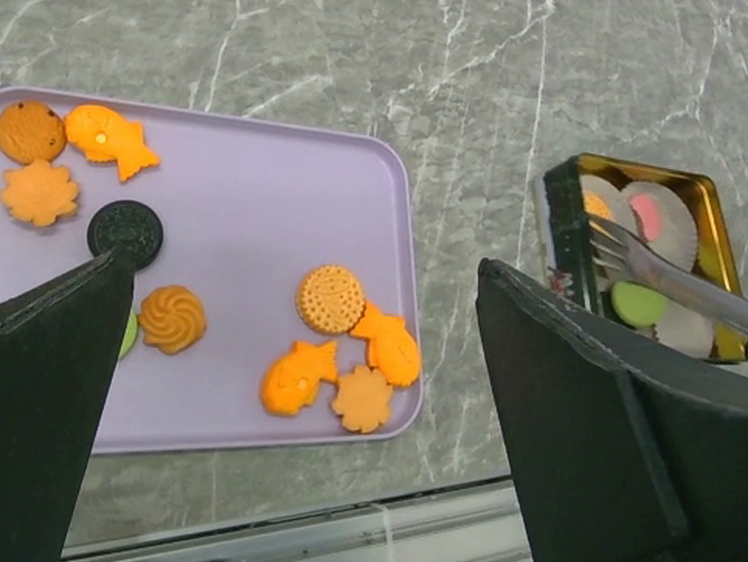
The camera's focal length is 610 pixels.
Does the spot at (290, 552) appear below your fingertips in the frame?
Yes

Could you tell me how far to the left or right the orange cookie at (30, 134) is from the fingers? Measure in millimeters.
Left by 183 mm

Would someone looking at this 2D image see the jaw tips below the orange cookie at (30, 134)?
Yes

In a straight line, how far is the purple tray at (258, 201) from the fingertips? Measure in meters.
Roughly 0.288 m

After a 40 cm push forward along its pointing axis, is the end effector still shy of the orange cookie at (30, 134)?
No

